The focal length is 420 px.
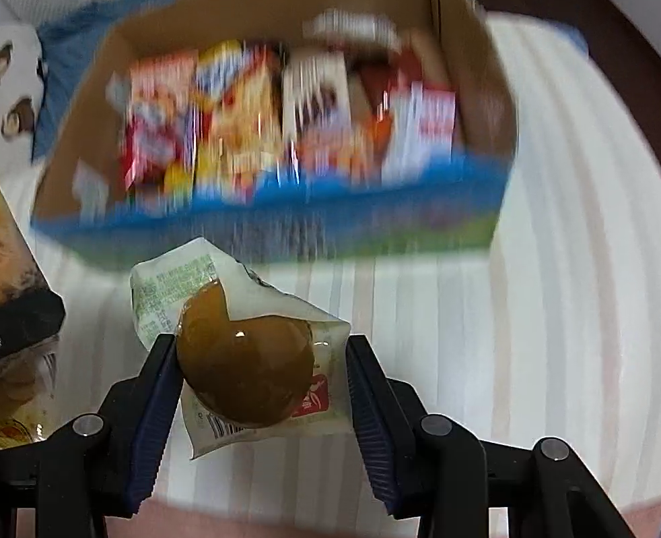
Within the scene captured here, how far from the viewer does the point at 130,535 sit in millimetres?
276

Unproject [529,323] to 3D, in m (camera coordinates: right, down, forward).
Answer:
(0.142, 0.040, 0.270)

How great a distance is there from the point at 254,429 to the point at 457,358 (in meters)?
0.19

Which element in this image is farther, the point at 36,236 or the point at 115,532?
the point at 36,236

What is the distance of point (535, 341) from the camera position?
0.869 ft

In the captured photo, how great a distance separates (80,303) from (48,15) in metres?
1.68

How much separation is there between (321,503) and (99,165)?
13.82 inches

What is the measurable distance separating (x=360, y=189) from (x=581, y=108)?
251 millimetres

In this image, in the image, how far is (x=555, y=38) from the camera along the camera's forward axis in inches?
14.60

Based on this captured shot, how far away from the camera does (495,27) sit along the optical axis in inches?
14.80

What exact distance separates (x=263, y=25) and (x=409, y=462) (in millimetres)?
428

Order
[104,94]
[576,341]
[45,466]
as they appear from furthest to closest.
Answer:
[104,94] → [576,341] → [45,466]

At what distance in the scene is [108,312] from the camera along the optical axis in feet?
1.13

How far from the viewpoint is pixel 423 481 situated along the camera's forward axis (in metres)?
0.07

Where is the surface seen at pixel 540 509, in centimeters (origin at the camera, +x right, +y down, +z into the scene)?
(4.1, 4.5, 6.1)

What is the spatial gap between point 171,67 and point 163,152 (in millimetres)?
112

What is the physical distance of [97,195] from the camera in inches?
13.34

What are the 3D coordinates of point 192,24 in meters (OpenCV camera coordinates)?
(-0.139, -0.260, 0.369)

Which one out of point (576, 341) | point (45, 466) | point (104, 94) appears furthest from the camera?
point (104, 94)

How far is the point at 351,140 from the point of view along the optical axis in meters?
0.29

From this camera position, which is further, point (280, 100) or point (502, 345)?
point (280, 100)

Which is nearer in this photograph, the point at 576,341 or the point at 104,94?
the point at 576,341

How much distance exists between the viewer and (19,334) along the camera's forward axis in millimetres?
117
